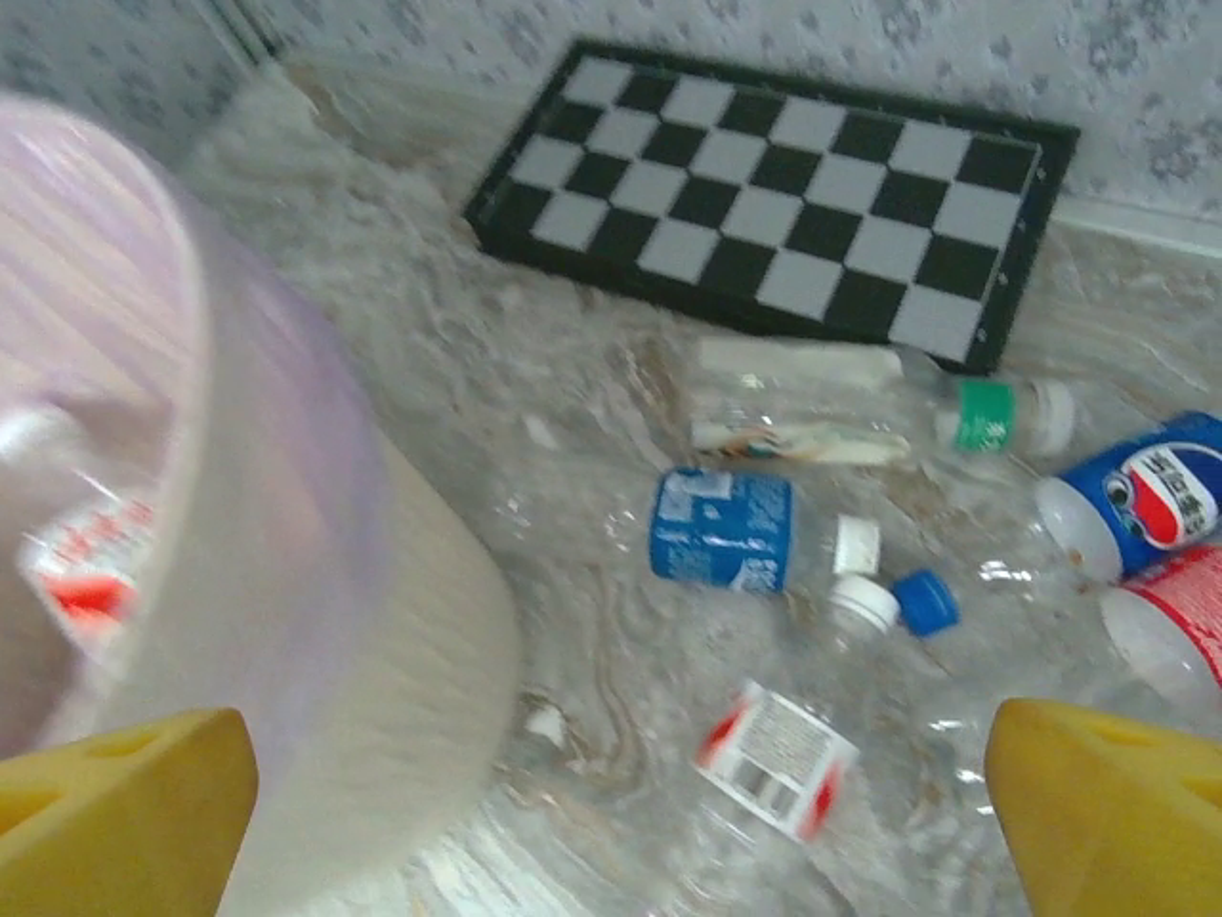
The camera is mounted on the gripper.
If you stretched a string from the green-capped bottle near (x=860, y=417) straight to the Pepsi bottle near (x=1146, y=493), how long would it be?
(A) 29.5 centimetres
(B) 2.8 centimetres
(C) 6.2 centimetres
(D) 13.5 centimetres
(D)
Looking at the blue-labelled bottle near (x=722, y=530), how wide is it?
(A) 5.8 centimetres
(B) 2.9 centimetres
(A)
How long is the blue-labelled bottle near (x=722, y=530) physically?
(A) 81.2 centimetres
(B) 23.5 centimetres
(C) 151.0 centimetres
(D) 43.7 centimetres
(B)
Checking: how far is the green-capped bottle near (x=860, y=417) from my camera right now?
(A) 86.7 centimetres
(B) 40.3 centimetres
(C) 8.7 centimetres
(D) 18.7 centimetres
(B)
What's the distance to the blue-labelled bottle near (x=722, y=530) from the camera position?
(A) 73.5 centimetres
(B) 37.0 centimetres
(B)
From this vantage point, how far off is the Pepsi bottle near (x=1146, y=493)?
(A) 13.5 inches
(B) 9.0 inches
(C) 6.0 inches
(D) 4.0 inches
(A)
